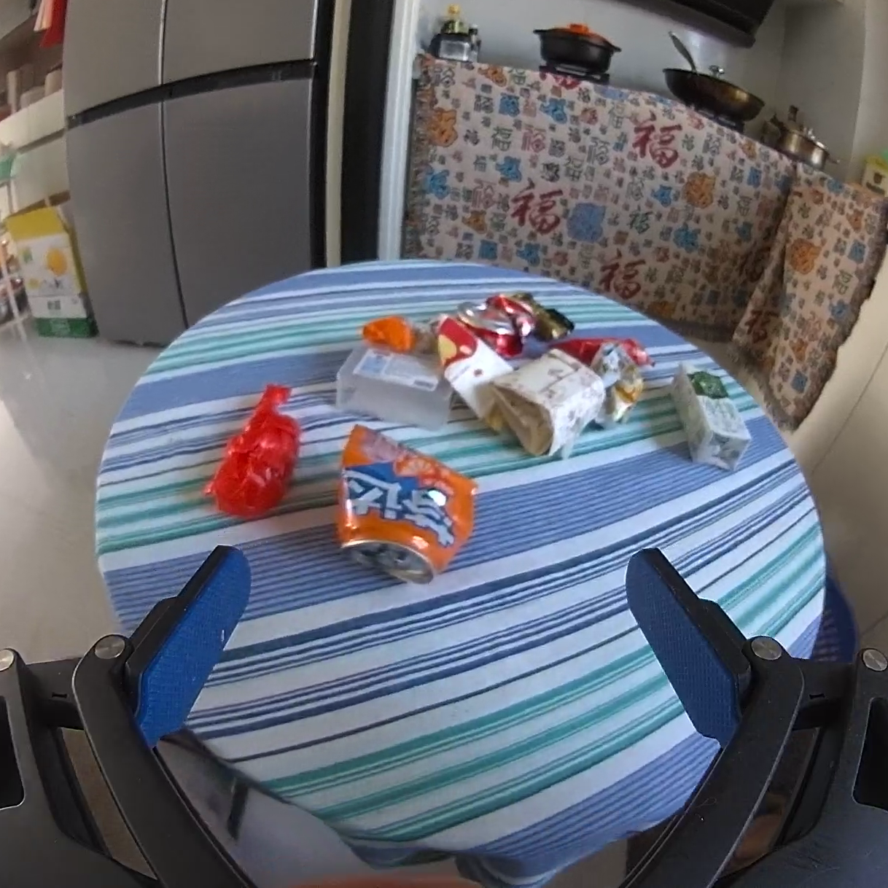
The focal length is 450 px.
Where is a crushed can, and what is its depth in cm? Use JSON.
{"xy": [399, 505], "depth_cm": 22.6}
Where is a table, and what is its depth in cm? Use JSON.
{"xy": [512, 705], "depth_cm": 19.2}
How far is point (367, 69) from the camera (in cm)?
68.2
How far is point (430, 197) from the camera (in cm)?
91.7
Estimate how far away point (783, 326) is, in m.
0.863
